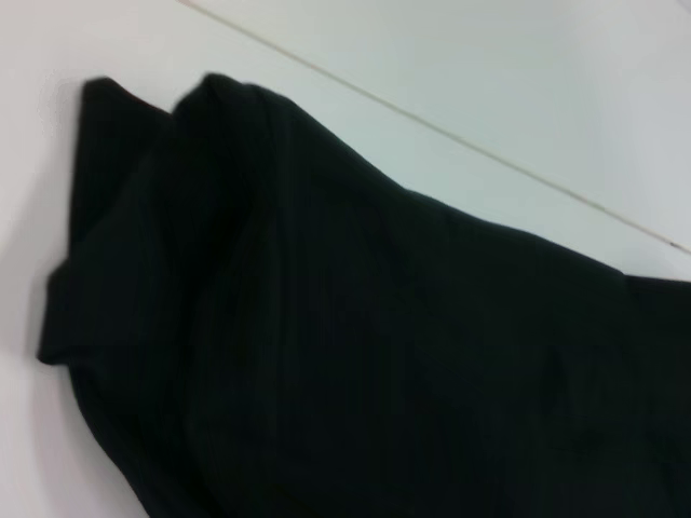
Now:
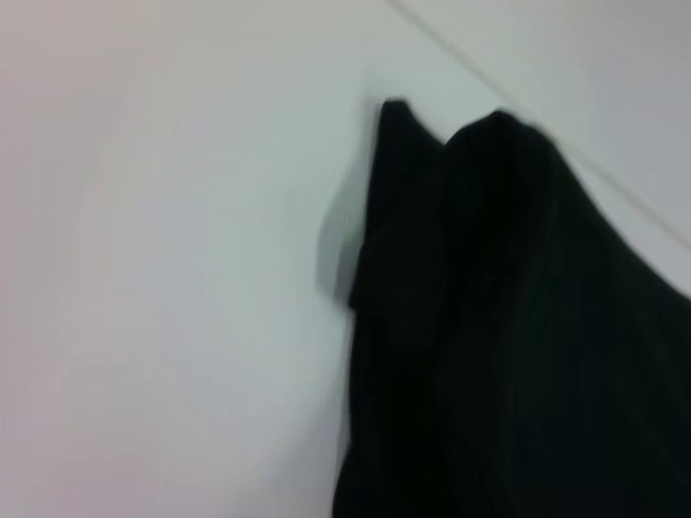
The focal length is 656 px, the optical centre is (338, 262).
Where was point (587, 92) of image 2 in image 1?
[395, 21]
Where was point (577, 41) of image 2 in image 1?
out of view
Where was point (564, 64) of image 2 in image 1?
out of view
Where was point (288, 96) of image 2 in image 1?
out of view
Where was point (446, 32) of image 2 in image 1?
out of view
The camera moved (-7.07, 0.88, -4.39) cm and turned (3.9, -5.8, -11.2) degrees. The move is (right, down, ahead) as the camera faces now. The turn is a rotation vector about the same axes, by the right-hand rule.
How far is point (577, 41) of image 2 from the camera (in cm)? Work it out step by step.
In image 1: out of view, so can't triangulate
Depth ≈ 49.8 cm
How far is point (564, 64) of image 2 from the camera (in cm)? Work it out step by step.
In image 1: out of view, so can't triangulate
Depth ≈ 46.4 cm
